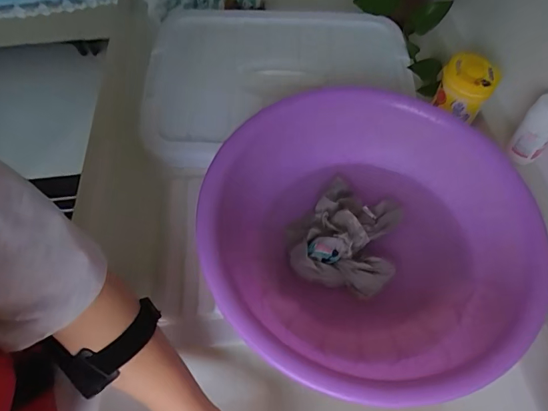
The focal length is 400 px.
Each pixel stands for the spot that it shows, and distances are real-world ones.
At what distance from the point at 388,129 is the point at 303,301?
9.85 inches

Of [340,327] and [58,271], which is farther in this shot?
[340,327]

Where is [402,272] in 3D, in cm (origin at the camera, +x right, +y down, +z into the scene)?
(15.5, 8.0, 46.9)

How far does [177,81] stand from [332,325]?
2.235 ft

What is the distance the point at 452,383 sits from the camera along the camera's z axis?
313mm

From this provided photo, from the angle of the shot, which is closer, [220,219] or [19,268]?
[19,268]

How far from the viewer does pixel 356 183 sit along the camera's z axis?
0.524 m

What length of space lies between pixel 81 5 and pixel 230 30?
1.852m

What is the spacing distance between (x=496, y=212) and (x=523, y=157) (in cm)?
12.4

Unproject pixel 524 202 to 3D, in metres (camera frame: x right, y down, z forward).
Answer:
(0.285, -0.003, 0.433)

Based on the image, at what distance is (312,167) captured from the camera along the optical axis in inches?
21.50

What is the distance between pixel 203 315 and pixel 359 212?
0.226 meters

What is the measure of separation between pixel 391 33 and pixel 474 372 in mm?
601

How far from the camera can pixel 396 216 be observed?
1.664ft

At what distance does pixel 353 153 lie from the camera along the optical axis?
0.547 m

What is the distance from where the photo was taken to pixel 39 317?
0.302 m

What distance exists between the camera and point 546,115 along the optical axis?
47.4cm

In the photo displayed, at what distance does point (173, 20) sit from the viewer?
0.811 m

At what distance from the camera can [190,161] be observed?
58.2 cm

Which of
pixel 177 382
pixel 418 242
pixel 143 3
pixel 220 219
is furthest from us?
pixel 143 3

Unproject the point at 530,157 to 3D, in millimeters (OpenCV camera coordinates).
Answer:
(350, -66, 515)

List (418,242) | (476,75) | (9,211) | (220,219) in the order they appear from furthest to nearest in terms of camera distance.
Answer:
(476,75) > (418,242) > (220,219) > (9,211)

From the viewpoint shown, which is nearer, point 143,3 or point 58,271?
point 58,271
